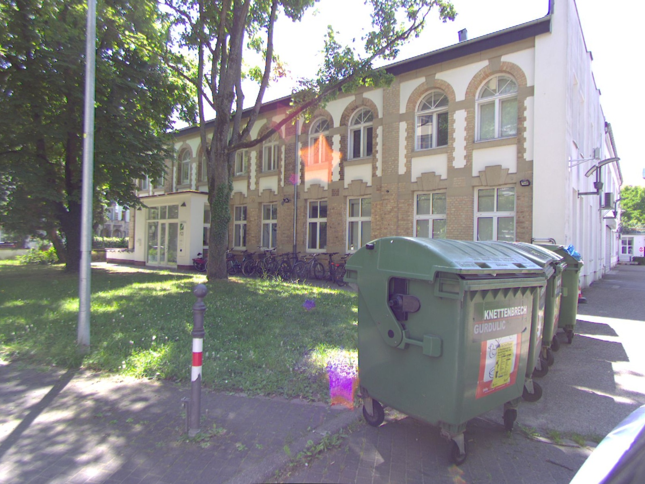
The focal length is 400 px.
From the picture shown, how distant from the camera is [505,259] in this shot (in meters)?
2.99

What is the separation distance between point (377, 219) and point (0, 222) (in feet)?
41.0

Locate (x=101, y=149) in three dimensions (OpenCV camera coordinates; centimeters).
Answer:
(-733, -296, 1281)

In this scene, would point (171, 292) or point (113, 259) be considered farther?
point (113, 259)

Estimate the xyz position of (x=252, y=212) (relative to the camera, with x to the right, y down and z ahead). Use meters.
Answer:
(-3.45, -1.37, 19.41)

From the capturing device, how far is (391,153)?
14.8 meters

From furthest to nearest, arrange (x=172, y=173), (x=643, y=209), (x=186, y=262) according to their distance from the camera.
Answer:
(x=643, y=209), (x=172, y=173), (x=186, y=262)

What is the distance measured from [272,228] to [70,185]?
28.0 ft

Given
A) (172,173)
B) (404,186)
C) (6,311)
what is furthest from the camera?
(172,173)

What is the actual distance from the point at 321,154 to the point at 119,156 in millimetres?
7992

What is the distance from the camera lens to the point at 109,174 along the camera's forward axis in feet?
43.4

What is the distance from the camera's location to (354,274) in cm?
323

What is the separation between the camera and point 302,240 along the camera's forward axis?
1744 cm

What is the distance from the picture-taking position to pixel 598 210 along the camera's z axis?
19.2 meters

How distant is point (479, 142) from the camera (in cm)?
1315

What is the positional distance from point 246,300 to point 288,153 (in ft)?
35.9

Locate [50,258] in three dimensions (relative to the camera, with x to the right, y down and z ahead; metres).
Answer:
(-15.40, 0.89, 21.80)

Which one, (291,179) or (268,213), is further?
(268,213)

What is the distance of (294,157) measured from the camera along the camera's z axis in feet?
58.1

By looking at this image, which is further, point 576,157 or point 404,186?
point 404,186

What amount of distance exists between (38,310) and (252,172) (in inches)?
545

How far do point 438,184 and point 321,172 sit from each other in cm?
515

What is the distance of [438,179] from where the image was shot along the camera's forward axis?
13.8 m
